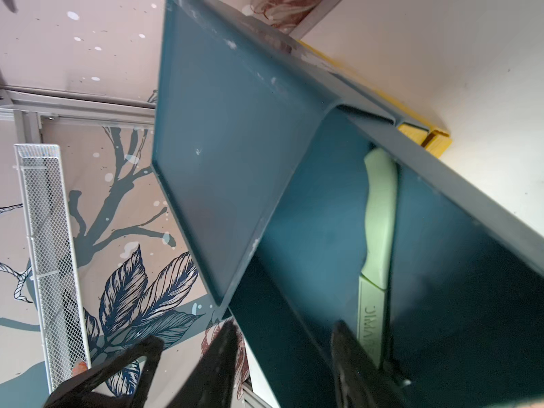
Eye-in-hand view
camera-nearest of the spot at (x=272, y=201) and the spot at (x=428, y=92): spot at (x=272, y=201)
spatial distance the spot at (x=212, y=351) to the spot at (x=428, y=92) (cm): 30.6
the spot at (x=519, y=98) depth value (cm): 19.8
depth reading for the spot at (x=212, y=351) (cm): 7.9
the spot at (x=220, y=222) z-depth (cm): 16.8
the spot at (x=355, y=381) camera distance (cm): 6.8
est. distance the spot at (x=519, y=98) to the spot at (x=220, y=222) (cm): 28.2
